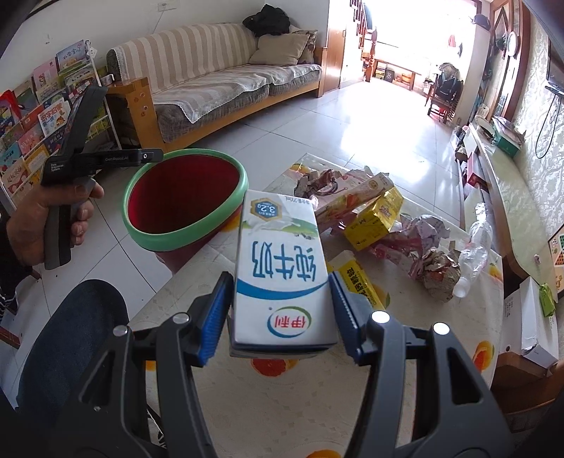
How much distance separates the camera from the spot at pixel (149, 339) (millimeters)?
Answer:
63 millimeters
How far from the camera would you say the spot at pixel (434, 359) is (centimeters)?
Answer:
4.6 centimeters
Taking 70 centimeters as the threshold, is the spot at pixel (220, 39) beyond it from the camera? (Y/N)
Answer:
Y
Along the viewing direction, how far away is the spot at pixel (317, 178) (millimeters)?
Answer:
351 millimeters
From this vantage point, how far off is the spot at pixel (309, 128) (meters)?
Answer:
1.516 meters
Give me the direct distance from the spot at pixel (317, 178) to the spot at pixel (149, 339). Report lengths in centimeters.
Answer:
33.0 centimeters
